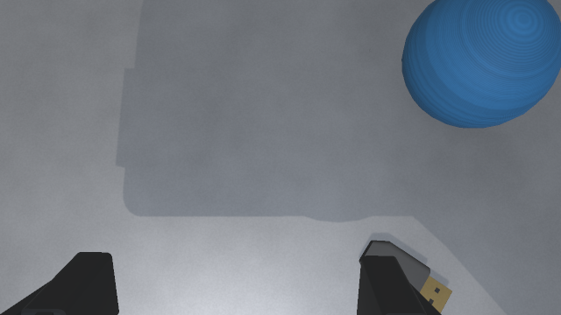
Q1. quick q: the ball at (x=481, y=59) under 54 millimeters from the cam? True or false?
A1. False.

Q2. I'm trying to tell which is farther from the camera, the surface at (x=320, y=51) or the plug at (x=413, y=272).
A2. Probably the surface at (x=320, y=51).

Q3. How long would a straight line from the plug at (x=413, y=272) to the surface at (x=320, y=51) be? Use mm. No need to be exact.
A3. I get 108 millimeters.

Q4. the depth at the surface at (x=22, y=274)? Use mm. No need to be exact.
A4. It's 157 millimeters away.

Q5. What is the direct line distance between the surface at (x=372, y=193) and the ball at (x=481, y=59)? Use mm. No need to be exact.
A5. It's about 70 millimeters.

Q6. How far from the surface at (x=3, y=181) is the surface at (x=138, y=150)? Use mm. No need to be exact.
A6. It's about 59 millimeters.

